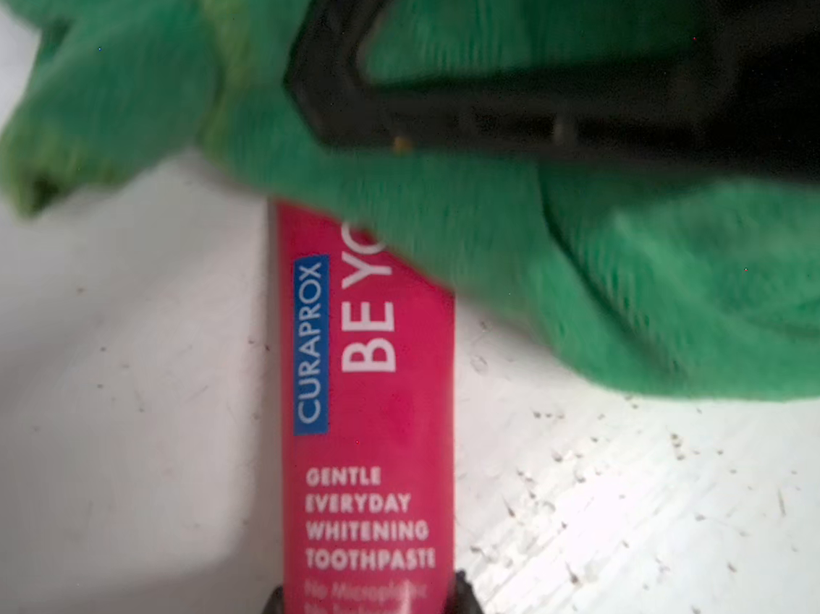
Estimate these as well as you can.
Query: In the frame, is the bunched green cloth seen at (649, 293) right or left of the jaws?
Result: Right.
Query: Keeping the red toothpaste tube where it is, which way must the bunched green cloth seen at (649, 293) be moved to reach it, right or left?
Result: Left.
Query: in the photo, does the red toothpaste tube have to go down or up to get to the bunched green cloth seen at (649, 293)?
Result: Up.
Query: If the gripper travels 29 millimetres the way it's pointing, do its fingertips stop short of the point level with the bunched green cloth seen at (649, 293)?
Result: No.
